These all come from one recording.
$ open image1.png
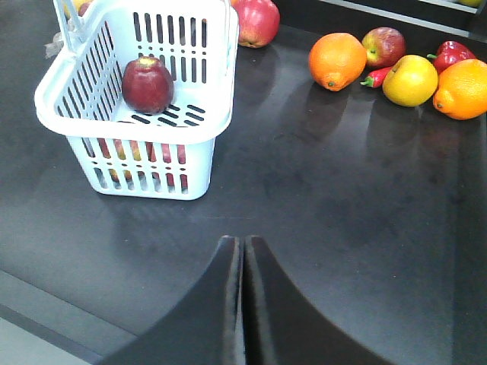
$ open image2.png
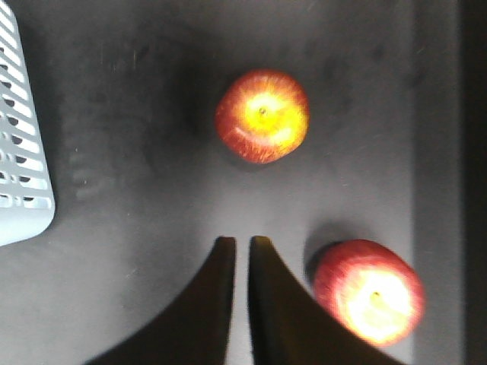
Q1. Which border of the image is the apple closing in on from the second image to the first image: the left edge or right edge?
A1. left edge

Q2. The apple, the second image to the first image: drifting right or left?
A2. left

